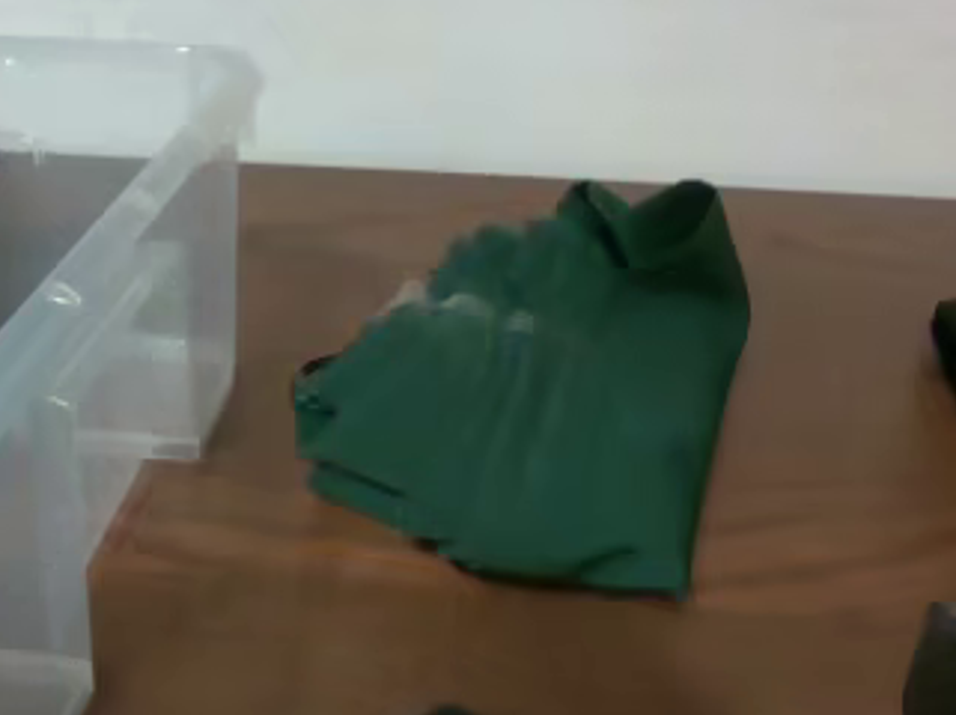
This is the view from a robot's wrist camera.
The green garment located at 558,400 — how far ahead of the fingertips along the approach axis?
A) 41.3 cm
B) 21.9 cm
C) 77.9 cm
B

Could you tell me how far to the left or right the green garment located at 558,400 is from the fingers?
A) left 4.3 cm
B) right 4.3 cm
B

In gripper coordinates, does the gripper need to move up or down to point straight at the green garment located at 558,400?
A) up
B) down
B

